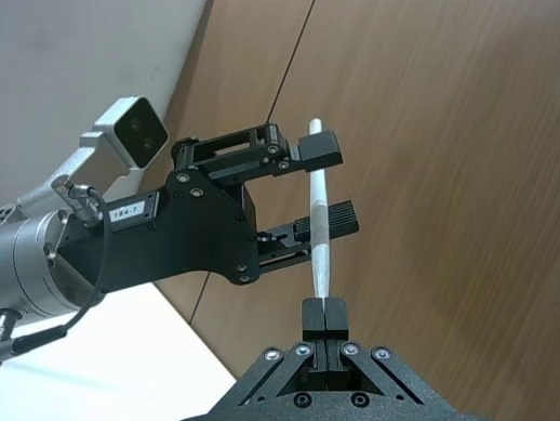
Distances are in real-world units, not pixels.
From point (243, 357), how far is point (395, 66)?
17.47 inches

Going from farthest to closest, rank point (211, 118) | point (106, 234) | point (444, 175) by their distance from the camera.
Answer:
point (211, 118) > point (444, 175) > point (106, 234)

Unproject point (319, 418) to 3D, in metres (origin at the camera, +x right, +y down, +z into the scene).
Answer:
(0.010, 0.053, 0.107)

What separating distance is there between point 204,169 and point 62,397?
356 millimetres

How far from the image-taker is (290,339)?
558 mm

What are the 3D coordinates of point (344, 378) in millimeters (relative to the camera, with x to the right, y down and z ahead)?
(22, 57, 144)

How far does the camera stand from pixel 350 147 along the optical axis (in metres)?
0.539

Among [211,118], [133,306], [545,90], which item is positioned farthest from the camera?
[211,118]

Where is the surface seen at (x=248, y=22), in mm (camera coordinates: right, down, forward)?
(-56, -336, 765)

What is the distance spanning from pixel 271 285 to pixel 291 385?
0.469 m

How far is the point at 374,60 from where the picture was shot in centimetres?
53.3

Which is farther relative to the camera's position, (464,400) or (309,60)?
(309,60)

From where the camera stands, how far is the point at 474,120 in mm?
425

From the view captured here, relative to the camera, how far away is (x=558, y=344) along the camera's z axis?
0.339 m

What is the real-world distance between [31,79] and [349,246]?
0.678 meters

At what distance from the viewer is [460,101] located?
0.439m

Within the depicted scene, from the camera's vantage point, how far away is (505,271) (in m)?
0.380

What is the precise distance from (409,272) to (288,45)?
1.341 feet

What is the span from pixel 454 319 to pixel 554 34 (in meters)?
0.281

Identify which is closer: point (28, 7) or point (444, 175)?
point (444, 175)

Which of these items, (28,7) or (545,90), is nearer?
(545,90)

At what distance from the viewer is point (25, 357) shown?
19.06 inches

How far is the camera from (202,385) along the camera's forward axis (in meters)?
0.559
